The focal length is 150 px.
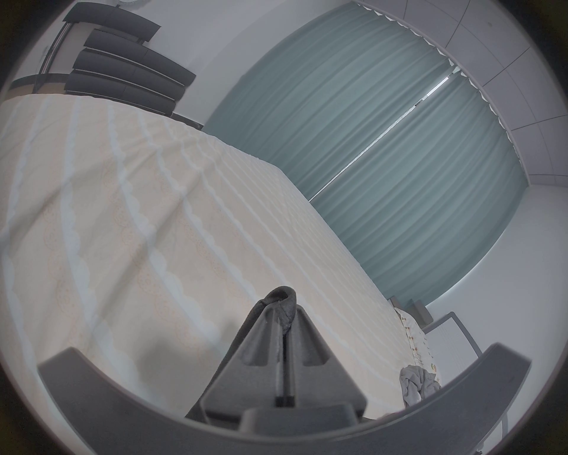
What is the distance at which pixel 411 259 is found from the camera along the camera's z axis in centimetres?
117.0

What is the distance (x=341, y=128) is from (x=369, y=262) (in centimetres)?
125.4

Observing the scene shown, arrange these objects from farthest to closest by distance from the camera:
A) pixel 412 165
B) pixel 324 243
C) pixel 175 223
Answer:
pixel 412 165 > pixel 324 243 > pixel 175 223

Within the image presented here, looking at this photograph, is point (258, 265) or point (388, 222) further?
point (388, 222)

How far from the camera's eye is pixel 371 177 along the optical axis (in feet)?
3.88

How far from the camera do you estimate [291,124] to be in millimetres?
1306

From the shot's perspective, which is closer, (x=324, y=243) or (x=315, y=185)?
(x=324, y=243)

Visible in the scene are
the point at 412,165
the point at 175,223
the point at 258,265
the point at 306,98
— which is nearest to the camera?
the point at 175,223

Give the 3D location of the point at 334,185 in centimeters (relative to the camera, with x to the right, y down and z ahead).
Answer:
(45.4, -37.2, 130.1)

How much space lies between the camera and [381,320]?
1.823 feet

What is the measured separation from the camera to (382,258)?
1261 mm

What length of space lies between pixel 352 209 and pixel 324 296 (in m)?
1.14

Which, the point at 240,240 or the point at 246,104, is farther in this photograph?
the point at 246,104

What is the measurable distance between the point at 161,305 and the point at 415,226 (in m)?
1.65

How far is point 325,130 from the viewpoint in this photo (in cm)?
122.3

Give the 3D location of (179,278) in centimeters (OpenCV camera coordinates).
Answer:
(-10.2, 5.0, 12.9)

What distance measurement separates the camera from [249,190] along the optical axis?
406 mm

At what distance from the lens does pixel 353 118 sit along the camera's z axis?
1118 mm

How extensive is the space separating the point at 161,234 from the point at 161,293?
0.214ft

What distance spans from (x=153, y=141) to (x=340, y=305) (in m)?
0.55

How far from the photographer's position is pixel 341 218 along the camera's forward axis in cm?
133.3

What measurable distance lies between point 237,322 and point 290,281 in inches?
5.57

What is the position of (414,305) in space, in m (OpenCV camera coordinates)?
(1.394, 0.833, 1.206)
